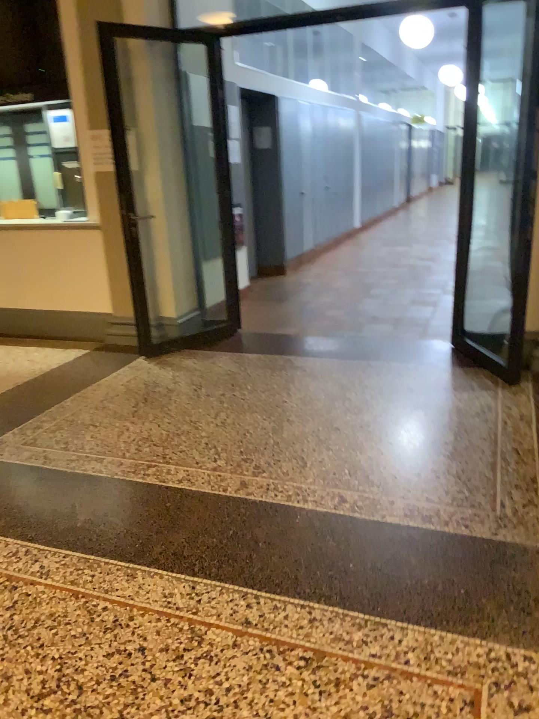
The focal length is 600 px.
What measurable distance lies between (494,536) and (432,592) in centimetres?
42

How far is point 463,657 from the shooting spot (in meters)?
1.71

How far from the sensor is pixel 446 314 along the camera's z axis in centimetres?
473

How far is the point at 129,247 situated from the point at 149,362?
0.93m

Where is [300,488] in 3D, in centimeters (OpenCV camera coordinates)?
(14, 61, 267)

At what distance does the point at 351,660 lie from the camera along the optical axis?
1719 mm

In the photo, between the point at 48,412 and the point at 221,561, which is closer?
the point at 221,561

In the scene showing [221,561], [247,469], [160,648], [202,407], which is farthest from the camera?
[202,407]

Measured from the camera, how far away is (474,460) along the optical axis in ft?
9.24

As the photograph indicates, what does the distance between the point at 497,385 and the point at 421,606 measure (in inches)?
83.6

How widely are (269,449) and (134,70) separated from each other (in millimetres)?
3001

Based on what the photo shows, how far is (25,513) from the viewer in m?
2.55

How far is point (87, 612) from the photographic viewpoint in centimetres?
196

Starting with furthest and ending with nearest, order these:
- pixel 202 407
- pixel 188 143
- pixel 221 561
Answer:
pixel 188 143, pixel 202 407, pixel 221 561

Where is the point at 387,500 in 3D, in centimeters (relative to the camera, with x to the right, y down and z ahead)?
(51, 63, 254)

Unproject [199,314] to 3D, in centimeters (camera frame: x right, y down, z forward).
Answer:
(-57, -31, 495)

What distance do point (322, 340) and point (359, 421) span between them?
4.40 ft

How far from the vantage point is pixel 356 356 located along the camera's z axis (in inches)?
166

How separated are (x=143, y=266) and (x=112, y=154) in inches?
37.2

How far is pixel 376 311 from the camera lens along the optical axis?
16.2 ft

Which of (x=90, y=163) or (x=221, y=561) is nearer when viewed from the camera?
(x=221, y=561)

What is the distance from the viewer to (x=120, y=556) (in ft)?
7.28

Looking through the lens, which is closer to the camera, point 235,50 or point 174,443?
point 174,443
